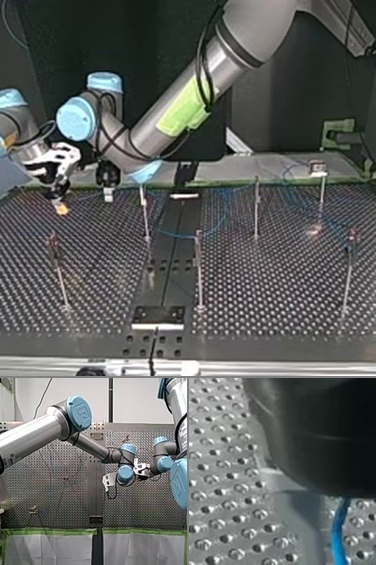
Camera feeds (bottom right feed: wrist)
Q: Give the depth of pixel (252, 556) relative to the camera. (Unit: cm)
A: Somewhere near 32 centimeters.
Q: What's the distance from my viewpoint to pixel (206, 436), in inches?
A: Approximately 17 inches.
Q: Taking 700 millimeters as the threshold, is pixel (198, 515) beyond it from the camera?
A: Nope.
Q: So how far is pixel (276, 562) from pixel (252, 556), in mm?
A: Roughly 14 millimeters.
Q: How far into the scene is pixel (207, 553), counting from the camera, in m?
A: Maybe 0.32 meters.
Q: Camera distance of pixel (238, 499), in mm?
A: 365 millimeters.
